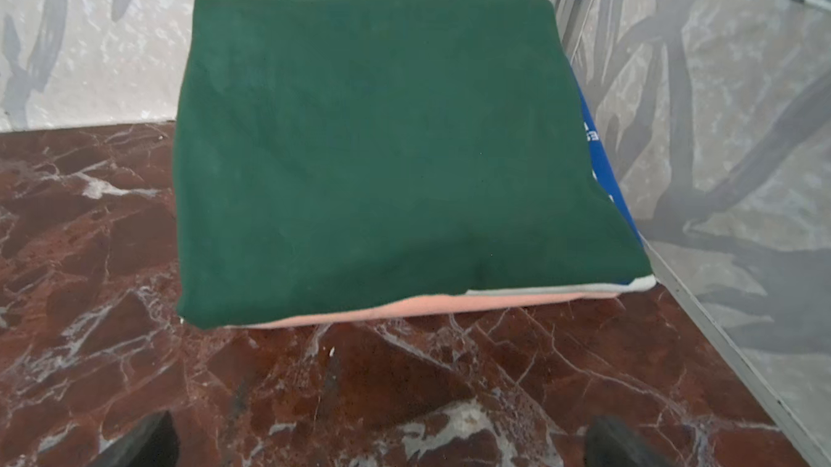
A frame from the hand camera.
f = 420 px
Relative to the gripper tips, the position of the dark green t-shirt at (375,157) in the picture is higher.
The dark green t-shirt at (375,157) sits 16.3 cm from the gripper's fingertips.
